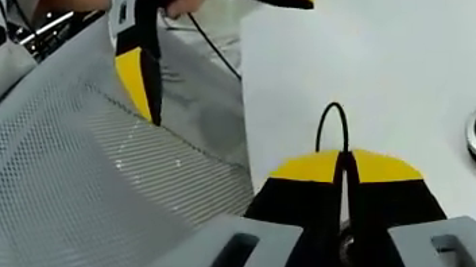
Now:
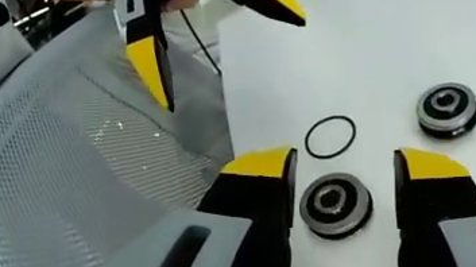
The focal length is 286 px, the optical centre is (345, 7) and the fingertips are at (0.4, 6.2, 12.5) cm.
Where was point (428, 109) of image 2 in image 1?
out of view
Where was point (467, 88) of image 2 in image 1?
out of view
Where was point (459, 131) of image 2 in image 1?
out of view
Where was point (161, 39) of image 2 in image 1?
[152, 49]
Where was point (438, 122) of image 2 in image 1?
out of view
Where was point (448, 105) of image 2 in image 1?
out of view
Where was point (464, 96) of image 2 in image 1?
out of view
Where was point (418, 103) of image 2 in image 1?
[467, 123]
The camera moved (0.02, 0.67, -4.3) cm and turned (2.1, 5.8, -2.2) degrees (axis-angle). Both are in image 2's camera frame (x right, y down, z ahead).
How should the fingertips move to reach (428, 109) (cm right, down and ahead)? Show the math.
In image 1: out of view, so can't triangulate
Depth ≈ 17.7 cm
Right of the camera ≈ 5.5 cm
Down from the camera ≈ 6.8 cm
Offset = (right, down, depth) − fingertips = (5.5, 6.8, 17.7) − (0.4, 6.2, 12.5) = (5.1, 0.6, 5.2) cm
Between the fingers? no
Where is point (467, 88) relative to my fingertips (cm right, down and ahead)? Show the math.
In image 1: out of view, so can't triangulate
Depth ≈ 17.8 cm
Right of the camera ≈ 8.4 cm
Down from the camera ≈ 5.5 cm
Offset = (right, down, depth) − fingertips = (8.4, 5.5, 17.8) − (0.4, 6.2, 12.5) = (8.0, -0.7, 5.3) cm
Between the fingers? no
